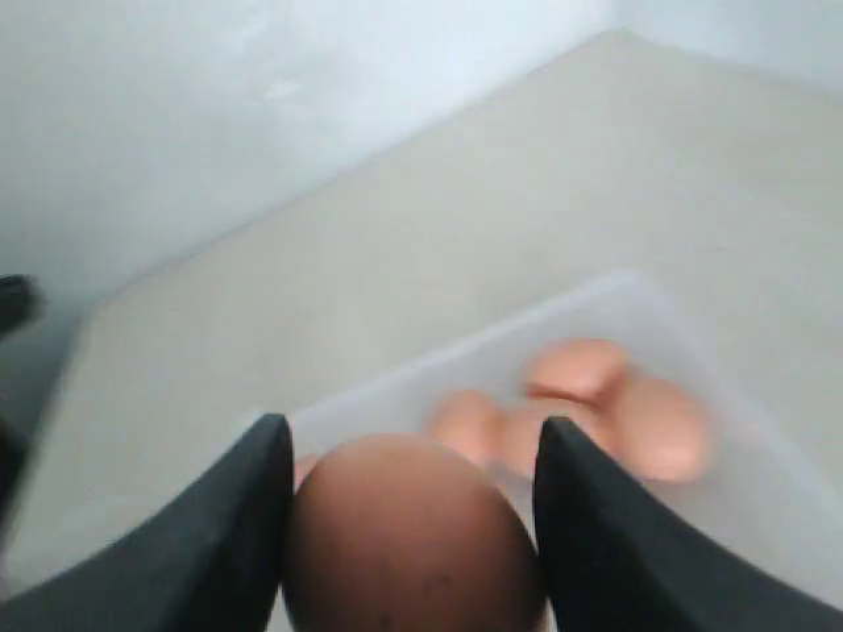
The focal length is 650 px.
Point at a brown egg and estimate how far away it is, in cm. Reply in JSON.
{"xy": [405, 540], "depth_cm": 9.3}
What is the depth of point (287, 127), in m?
0.74
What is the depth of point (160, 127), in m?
0.70
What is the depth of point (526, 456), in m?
0.33
